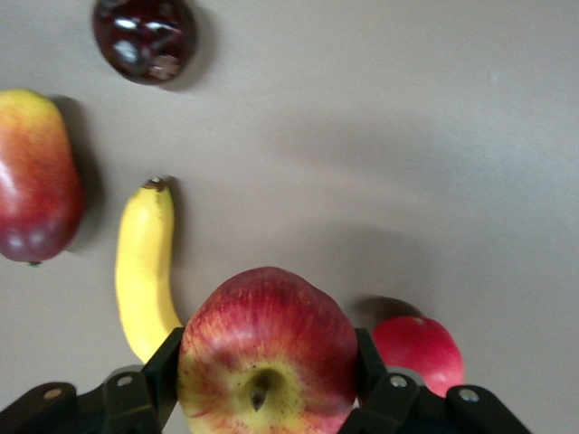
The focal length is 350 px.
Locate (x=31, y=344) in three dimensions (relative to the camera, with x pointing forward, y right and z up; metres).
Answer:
(0.325, -0.244, -0.115)

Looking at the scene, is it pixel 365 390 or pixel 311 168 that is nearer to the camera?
pixel 365 390

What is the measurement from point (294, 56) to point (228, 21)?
5.1 centimetres

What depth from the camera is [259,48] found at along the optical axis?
0.245 meters

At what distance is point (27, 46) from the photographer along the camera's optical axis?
0.810 ft

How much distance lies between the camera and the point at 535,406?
33.6cm

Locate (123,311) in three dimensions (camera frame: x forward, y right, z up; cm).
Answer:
(27.1, -13.1, -7.0)

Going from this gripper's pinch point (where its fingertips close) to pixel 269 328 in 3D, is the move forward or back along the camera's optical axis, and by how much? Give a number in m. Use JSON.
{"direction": "back", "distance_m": 0.040}

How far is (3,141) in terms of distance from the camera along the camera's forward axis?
217mm

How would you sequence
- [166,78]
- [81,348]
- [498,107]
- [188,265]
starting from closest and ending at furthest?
[166,78] → [498,107] → [188,265] → [81,348]

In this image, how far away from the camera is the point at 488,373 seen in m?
0.325

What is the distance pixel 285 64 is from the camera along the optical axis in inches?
9.77

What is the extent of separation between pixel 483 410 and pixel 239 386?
77 mm

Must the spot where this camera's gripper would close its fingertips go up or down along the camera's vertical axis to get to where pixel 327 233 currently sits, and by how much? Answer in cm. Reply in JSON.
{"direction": "up", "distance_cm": 5.2}

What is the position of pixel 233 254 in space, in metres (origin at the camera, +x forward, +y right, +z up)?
(0.294, -0.049, -0.028)

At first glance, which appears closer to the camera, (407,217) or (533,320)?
(407,217)

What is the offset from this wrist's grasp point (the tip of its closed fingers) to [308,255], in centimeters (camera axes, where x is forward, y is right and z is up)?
(12.8, 2.3, 3.4)

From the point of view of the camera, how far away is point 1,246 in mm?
239

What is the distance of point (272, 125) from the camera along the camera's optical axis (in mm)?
261

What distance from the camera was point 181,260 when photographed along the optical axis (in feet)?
0.974

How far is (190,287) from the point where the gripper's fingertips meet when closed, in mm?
161

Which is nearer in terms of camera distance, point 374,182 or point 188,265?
point 374,182

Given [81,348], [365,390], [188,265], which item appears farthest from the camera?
[81,348]

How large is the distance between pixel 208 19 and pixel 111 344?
0.949ft

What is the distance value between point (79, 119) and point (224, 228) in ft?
0.446

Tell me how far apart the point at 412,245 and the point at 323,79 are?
149 millimetres

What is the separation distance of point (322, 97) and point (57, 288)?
0.279m
